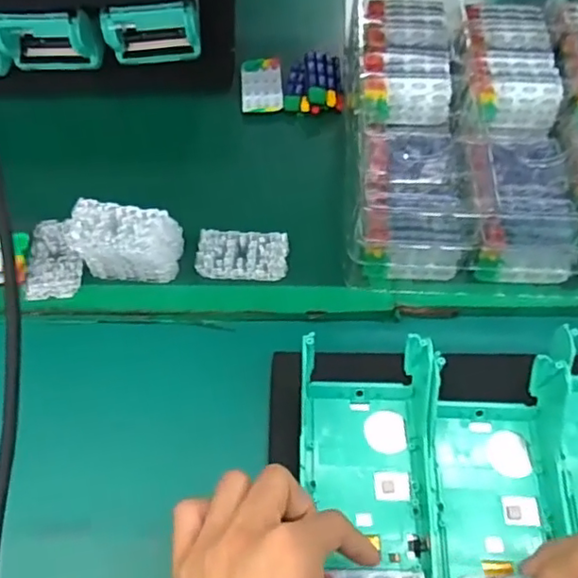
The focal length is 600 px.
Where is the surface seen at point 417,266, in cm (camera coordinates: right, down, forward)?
(9.2, -1.6, 42.8)

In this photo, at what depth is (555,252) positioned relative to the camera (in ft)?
1.368

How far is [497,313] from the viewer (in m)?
0.430

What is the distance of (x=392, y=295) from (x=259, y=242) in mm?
105

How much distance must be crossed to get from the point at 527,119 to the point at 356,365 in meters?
0.233

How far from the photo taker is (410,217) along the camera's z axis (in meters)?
0.431

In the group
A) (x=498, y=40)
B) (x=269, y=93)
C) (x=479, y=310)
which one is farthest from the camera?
(x=269, y=93)

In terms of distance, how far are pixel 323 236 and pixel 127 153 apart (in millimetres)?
228

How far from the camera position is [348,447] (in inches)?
14.92

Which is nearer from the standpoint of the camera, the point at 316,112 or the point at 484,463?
the point at 484,463

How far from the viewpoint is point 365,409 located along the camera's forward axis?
392 mm

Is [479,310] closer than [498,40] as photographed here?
Yes

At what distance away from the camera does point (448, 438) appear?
38.1 centimetres

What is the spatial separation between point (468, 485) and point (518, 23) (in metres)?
0.375

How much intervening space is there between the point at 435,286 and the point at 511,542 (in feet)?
0.561

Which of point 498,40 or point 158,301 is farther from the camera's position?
point 498,40

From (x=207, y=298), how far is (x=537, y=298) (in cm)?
23.6

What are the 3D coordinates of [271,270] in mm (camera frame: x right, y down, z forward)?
(-13, -13, 437)

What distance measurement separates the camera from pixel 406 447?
0.376 metres

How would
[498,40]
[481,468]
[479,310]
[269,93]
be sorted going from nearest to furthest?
[481,468]
[479,310]
[498,40]
[269,93]

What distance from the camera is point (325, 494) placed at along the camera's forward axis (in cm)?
36.2

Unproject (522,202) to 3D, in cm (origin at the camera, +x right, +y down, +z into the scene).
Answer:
(17.1, -6.3, 44.0)

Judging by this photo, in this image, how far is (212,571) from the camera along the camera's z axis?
263 mm
